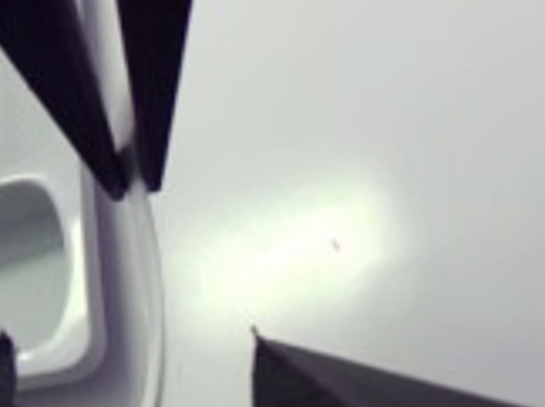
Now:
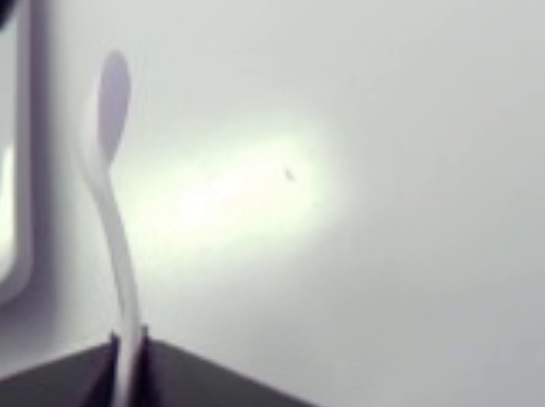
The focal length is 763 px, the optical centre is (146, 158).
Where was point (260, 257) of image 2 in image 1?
[315, 320]
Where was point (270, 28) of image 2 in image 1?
[312, 105]
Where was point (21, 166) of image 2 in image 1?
[90, 250]
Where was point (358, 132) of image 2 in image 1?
[398, 198]
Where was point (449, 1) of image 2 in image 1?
[475, 64]
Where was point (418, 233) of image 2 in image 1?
[459, 287]
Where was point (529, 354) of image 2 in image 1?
out of view
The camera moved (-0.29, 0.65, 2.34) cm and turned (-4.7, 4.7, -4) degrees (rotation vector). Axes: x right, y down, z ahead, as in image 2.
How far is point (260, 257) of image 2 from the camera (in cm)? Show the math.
Same point in image 1: (315, 320)
Lens distortion: too large to triangulate
Estimated depth ≈ 24.6 cm
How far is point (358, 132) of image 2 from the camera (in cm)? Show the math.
Same point in image 1: (398, 198)
Lens distortion: too large to triangulate
Estimated depth ≈ 25.8 cm
